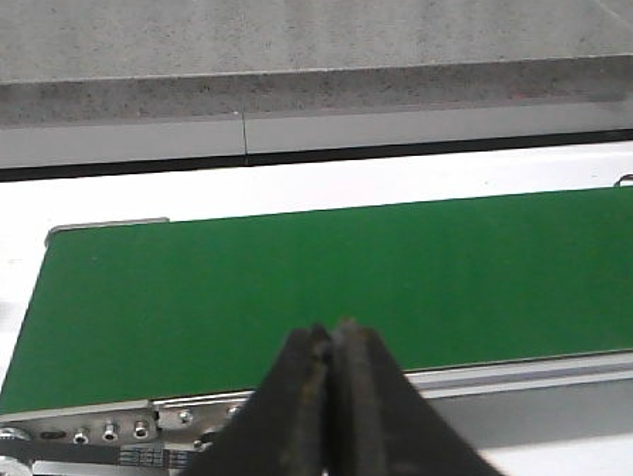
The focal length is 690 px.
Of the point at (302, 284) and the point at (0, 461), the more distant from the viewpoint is the point at (302, 284).
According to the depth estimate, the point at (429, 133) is 66.2 cm from the camera.
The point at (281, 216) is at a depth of 47.2 cm.
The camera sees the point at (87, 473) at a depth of 34.5 cm.
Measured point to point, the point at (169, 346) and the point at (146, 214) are 23.6 cm apart.
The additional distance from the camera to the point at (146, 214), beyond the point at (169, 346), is 21.3 cm.
